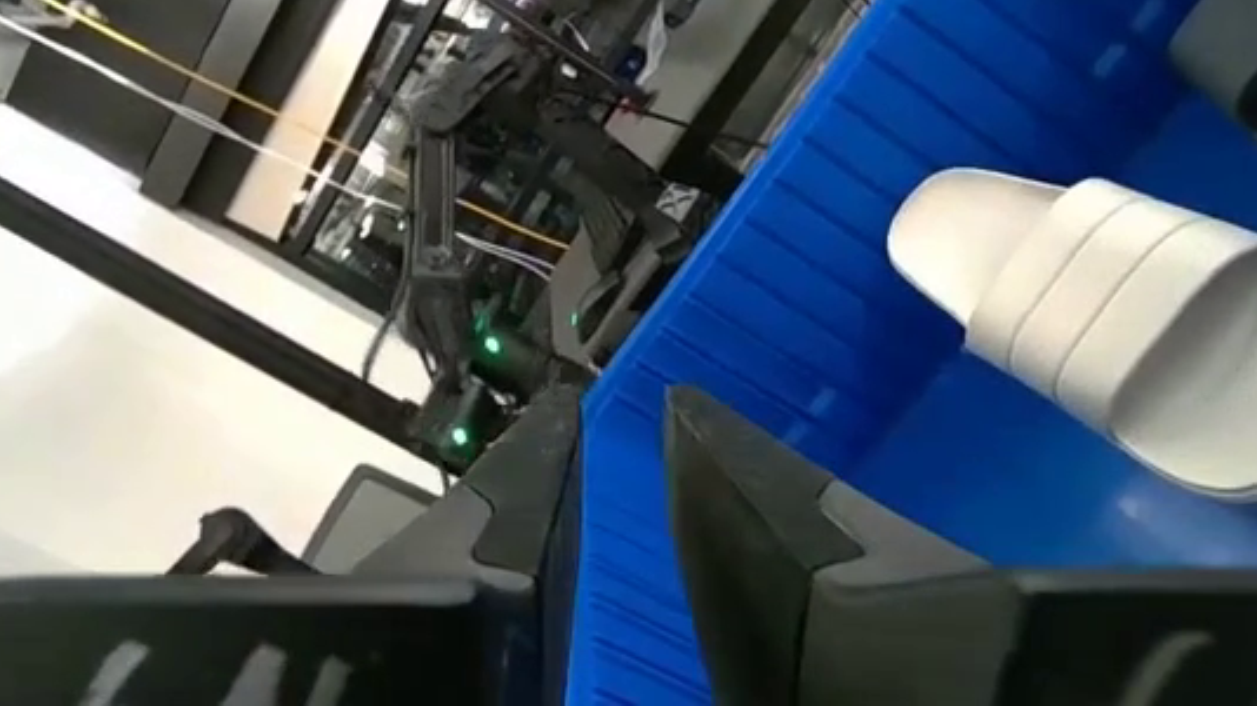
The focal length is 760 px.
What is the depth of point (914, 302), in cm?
52.2
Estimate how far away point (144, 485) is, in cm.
310.1
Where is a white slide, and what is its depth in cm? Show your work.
Pixel: (1119, 297)
Endpoints: (1073, 412), (1149, 199)
Size in the image = √((1149 − 1073)² + (412 − 199)²) = 226 px
Real size ≈ 9.5 cm
Distance from the camera = focal length × real size / size in the image = 760 × 9.5 / 226 = 31.9 cm
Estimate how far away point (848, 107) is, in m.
0.482
